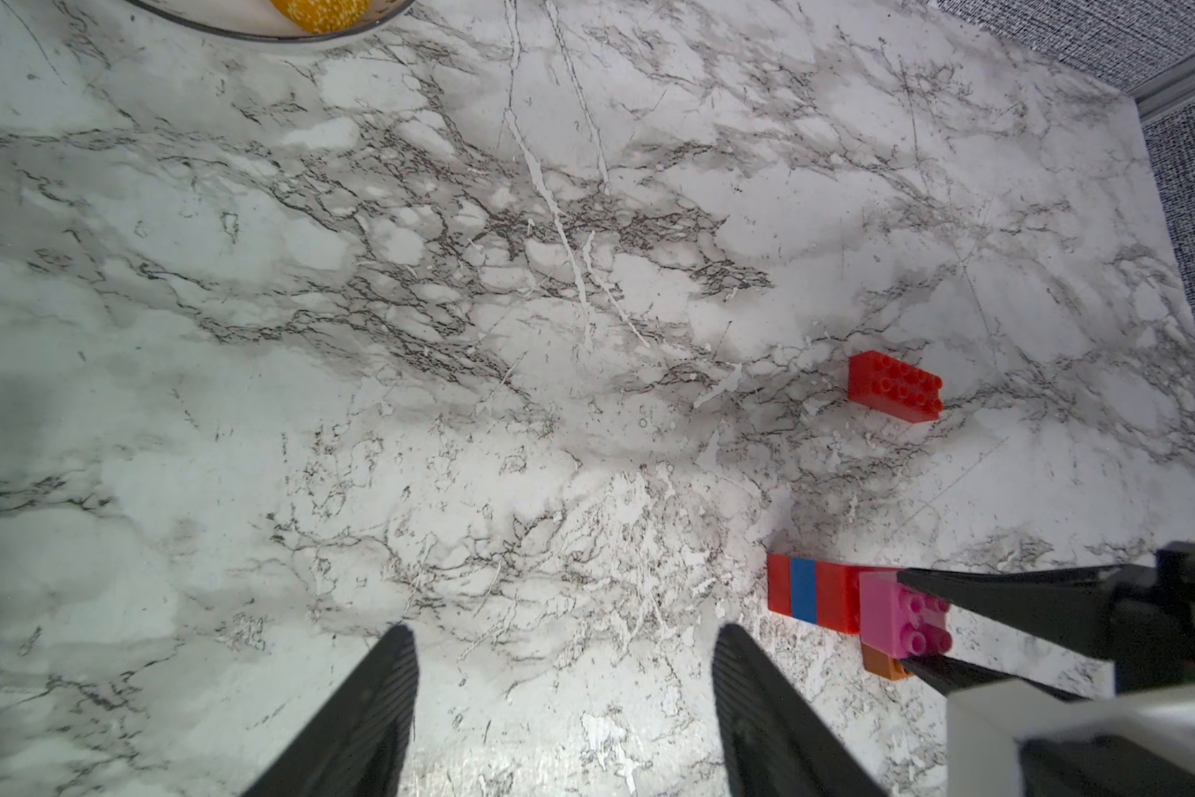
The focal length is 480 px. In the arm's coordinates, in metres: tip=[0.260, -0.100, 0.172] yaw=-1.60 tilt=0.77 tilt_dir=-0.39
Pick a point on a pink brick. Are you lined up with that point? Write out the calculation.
Pink brick: pixel (898, 615)
Going straight down, the gripper lands at: (455, 557)
Gap right in the image ≈ 0.183 m
Gap up in the image ≈ -0.022 m
Image right, in the arm's axes = (cos(yaw), sin(yaw)) = (cos(-1.60), sin(-1.60)) = (-0.029, -1.000)
Image up, in the arm's axes = (-sin(yaw), cos(yaw)) = (1.000, -0.029)
Move = gap right × image right + gap up × image up = 0.183 × (-0.029, -1.000) + (-0.022) × (1.000, -0.029) = (-0.027, -0.182) m
Target = tip + move = (0.260, -0.100) + (-0.027, -0.182) = (0.233, -0.282) m
Distance to move = √((-0.027)² + (-0.182)²) = 0.184 m
Lined up (within 0.02 m)? 0.184 ≥ 0.02, so no
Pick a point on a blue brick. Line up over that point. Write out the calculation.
Blue brick: pixel (803, 568)
Going straight down, the gripper lands at: (455, 557)
Gap right in the image ≈ 0.187 m
Gap up in the image ≈ -0.010 m
Image right, in the arm's axes = (cos(yaw), sin(yaw)) = (cos(-1.60), sin(-1.60)) = (-0.029, -1.000)
Image up, in the arm's axes = (-sin(yaw), cos(yaw)) = (1.000, -0.029)
Move = gap right × image right + gap up × image up = 0.187 × (-0.029, -1.000) + (-0.010) × (1.000, -0.029) = (-0.015, -0.187) m
Target = tip + move = (0.260, -0.100) + (-0.015, -0.187) = (0.245, -0.287) m
Distance to move = √((-0.015)² + (-0.187)²) = 0.188 m
Lined up before the move (within 0.02 m)? 0.188 ≥ 0.02, so no
